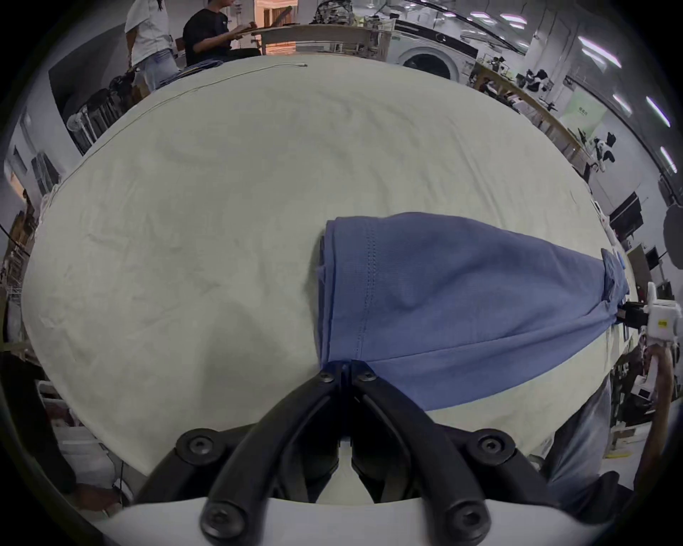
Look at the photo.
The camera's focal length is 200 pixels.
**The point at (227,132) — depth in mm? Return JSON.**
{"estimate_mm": 175}

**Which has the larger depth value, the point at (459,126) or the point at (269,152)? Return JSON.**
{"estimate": "point at (459,126)"}

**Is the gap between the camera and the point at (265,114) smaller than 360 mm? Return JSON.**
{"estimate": true}

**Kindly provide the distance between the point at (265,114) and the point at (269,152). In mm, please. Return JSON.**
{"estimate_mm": 90}

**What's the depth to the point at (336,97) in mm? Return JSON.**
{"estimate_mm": 232}

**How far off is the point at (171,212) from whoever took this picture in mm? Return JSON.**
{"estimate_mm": 136}

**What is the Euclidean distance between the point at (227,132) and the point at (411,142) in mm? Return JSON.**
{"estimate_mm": 220}

